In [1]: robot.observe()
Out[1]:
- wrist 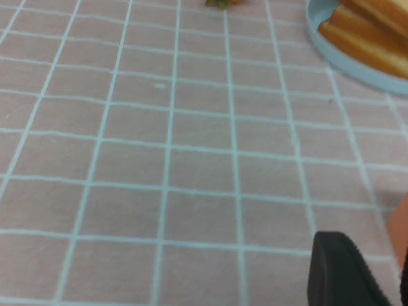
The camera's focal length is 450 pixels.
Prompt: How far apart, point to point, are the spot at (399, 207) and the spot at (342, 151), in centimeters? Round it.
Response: 7

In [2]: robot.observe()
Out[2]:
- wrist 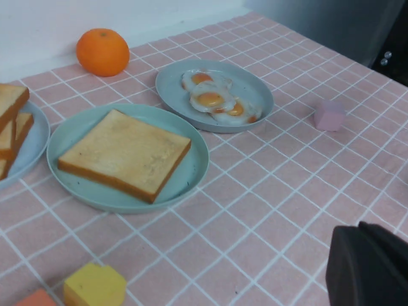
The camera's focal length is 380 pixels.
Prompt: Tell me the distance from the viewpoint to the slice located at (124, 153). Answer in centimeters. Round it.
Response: 45

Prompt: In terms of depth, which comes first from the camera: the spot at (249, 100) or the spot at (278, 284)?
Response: spot at (278, 284)

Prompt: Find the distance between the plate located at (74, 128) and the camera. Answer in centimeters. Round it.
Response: 49

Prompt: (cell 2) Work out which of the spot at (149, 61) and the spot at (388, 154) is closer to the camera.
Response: spot at (388, 154)

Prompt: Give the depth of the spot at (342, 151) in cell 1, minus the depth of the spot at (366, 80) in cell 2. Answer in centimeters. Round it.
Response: -47

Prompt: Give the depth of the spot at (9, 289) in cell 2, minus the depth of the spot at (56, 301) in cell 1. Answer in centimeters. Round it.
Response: 11

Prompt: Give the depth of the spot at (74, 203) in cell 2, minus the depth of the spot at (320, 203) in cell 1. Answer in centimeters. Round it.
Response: 12

